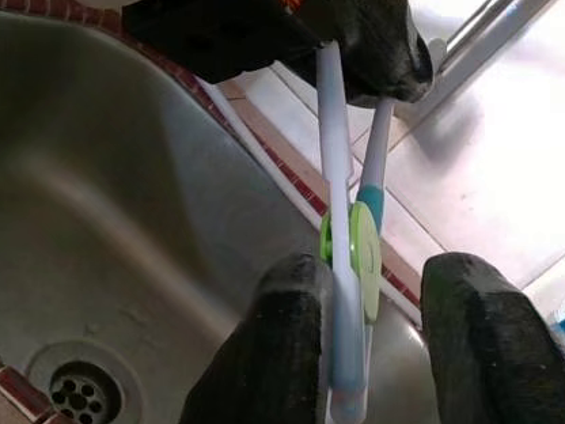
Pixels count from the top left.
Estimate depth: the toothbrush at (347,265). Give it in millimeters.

107 mm

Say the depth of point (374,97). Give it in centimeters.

19.5 cm

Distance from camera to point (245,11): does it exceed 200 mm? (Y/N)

N

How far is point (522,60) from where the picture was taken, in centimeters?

47.2 cm

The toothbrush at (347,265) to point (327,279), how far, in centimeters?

2.0 cm

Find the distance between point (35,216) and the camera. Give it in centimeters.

45.8 cm

